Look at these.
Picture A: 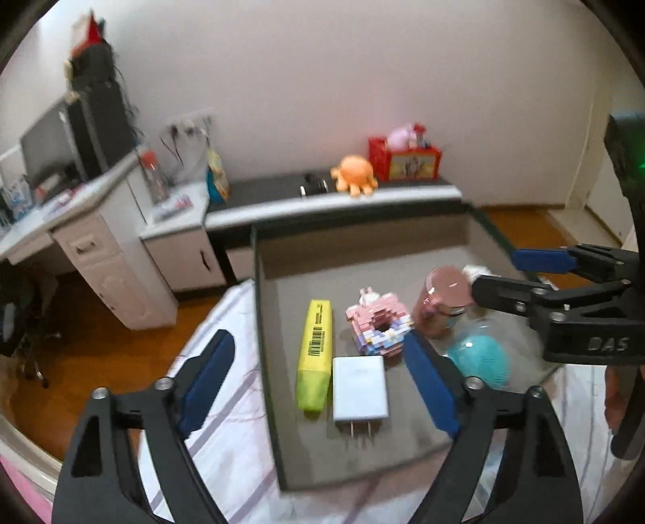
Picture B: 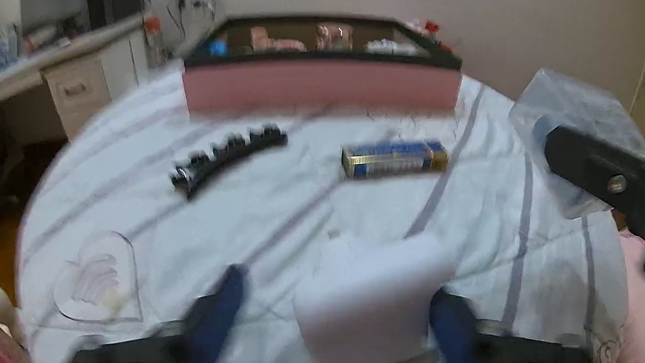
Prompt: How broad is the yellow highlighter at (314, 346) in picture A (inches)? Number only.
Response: 1.0

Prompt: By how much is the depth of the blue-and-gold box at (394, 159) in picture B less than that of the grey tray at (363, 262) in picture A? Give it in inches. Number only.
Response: 2.9

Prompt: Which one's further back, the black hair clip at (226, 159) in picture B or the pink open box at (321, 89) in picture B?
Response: pink open box

